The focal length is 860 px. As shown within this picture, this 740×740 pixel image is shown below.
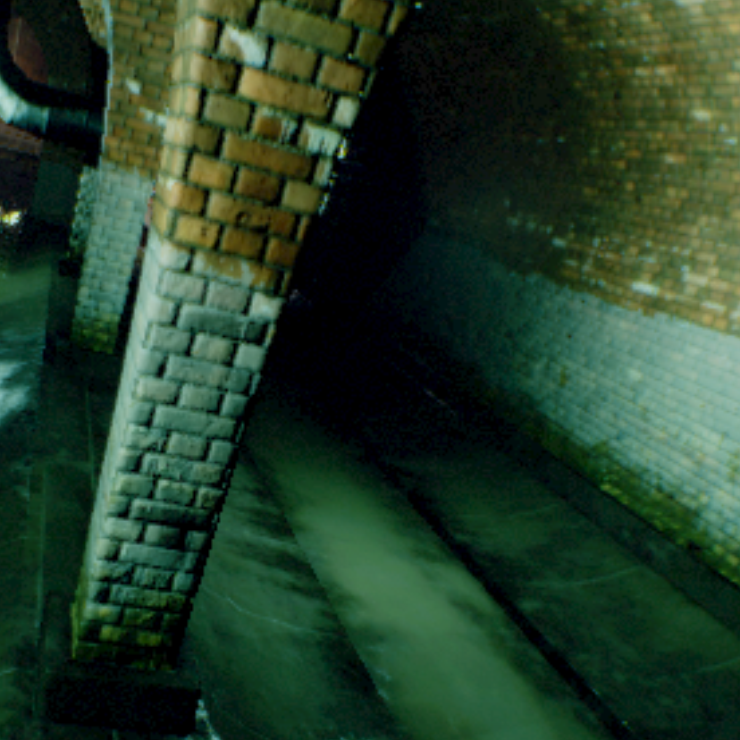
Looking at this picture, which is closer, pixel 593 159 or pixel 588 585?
pixel 588 585

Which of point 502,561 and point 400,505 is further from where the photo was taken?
point 400,505

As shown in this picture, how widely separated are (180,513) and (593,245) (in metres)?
7.23

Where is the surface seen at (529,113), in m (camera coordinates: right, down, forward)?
(1.66, -2.77, 10.56)

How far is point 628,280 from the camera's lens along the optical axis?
8909 mm

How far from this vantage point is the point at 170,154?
9.57 ft

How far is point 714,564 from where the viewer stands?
7.12 meters

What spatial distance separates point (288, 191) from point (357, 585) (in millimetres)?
4125

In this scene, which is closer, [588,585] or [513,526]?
[588,585]

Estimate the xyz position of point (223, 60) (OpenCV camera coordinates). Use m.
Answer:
(-0.45, -0.91, 2.67)

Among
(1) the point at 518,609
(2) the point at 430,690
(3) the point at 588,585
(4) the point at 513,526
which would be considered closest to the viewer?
(2) the point at 430,690

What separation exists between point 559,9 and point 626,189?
5.75ft

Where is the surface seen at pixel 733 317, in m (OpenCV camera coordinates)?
(2.79, -0.34, 7.62)

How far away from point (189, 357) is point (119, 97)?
198 inches

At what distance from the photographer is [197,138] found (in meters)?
2.72

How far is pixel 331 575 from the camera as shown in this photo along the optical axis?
6389 mm

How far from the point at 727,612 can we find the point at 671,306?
2.78 metres

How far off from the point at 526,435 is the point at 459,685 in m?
4.67

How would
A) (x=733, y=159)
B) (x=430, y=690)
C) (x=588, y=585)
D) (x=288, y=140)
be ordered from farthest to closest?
1. (x=733, y=159)
2. (x=588, y=585)
3. (x=430, y=690)
4. (x=288, y=140)

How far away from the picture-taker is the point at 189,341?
2.92m

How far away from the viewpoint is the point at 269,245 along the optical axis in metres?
2.91

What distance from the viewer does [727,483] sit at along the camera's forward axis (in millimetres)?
7229

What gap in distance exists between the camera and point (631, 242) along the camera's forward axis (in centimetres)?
897
